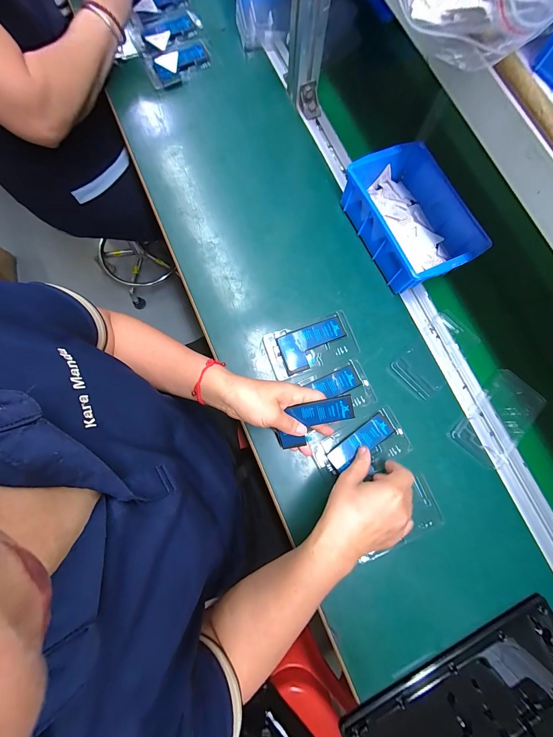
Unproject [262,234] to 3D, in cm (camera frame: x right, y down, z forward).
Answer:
(-2.2, -21.5, 45.6)

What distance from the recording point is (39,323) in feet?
0.780

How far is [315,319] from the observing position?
0.421m

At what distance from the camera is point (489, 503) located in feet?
1.272

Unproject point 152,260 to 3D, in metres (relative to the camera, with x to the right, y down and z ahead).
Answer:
(-0.491, -0.426, 1.122)

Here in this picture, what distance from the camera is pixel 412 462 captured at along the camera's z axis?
15.38 inches

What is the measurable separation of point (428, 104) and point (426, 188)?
14.19 inches

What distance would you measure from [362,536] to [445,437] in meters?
0.200

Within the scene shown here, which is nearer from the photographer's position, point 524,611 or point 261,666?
point 261,666

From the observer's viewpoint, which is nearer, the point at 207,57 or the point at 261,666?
the point at 261,666

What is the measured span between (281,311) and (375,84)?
550 millimetres

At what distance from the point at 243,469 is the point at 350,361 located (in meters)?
0.269

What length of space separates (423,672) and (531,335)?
59.8cm

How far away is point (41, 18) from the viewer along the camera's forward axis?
0.431m

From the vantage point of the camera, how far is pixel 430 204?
449 millimetres

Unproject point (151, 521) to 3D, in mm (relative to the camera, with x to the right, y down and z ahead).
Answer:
(-100, 122, 226)

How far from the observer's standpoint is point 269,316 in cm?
42.2

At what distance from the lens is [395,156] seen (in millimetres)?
417

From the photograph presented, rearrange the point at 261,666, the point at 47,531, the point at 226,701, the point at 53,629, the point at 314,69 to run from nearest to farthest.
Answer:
the point at 53,629 → the point at 47,531 → the point at 226,701 → the point at 261,666 → the point at 314,69

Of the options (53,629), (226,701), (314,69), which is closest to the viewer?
(53,629)

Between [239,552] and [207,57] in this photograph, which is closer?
[239,552]

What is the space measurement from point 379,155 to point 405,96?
366 millimetres

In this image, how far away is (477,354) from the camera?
418 millimetres
